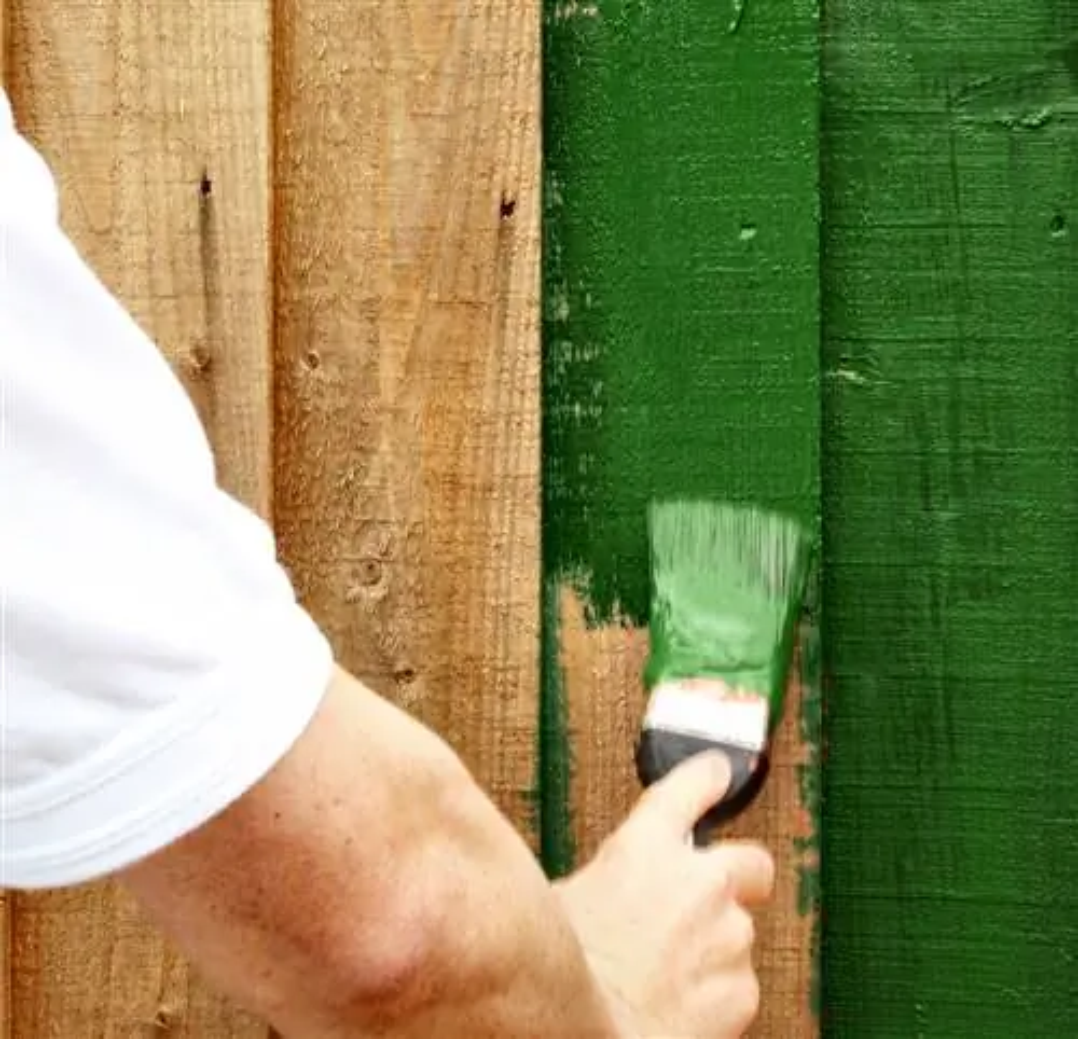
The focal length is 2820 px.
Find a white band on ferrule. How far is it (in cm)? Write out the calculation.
Pixel: (710, 712)
Edges: (650, 699), (766, 725)
Size in the image = sqrt((766 - 650)**2 + (725 - 699)**2) = 119 px
Actual size ~ 5.4 cm
Depth = focal length * actual size / size in the image = 2820 * 5.4 / 119 = 128.0 cm
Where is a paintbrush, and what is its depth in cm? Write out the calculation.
Pixel: (719, 639)
Edges: (701, 841), (731, 505)
Size in the image = sqrt((731 - 701)**2 + (841 - 505)**2) = 337 px
Actual size ~ 15.5 cm
Depth = focal length * actual size / size in the image = 2820 * 15.5 / 337 = 129.7 cm
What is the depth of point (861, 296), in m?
1.323
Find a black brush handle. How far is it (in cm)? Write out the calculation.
Pixel: (686, 746)
Edges: (637, 742), (755, 798)
Size in the image = sqrt((755 - 637)**2 + (798 - 742)**2) = 131 px
Actual size ~ 6.0 cm
Depth = focal length * actual size / size in the image = 2820 * 6.0 / 131 = 129.2 cm
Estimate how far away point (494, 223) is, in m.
1.299
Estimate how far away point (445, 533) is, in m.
1.305
